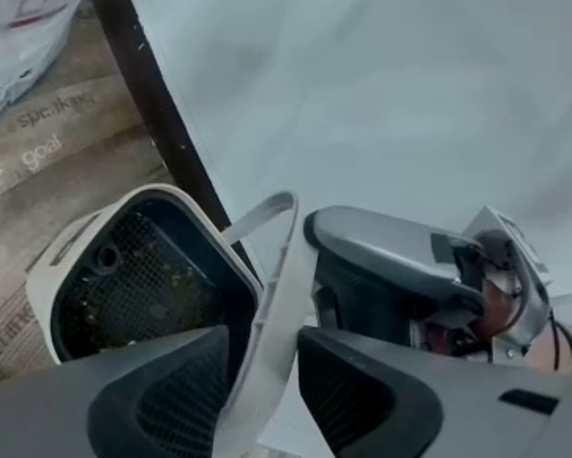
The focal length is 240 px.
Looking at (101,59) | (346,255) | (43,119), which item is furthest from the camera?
(101,59)

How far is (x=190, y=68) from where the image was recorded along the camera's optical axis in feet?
0.914

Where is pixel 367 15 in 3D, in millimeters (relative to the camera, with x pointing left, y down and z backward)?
(-96, -231, -202)

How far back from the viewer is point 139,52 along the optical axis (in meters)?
0.265

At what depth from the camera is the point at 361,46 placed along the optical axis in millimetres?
225

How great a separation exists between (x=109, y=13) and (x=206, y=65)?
20.1 centimetres

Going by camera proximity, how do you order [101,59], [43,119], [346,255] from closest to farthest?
1. [346,255]
2. [43,119]
3. [101,59]

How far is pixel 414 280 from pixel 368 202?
24.8 cm

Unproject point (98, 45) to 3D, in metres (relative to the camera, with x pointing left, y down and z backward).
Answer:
(0.289, -0.294, -0.247)

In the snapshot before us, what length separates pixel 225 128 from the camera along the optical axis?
32.7cm

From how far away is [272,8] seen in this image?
21.7 centimetres

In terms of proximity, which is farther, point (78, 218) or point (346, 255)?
point (78, 218)

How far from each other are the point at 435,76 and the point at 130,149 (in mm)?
436

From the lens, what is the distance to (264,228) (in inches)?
16.42

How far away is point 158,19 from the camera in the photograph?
9.31 inches

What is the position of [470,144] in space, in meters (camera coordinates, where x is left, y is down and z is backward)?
(-0.232, -0.101, -0.254)

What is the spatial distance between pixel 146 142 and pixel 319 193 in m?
0.300

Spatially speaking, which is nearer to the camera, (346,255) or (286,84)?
(346,255)

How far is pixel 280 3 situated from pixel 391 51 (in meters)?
0.138

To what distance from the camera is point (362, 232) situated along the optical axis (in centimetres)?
11.0

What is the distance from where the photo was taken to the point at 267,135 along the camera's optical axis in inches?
12.53

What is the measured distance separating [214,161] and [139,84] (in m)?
0.178
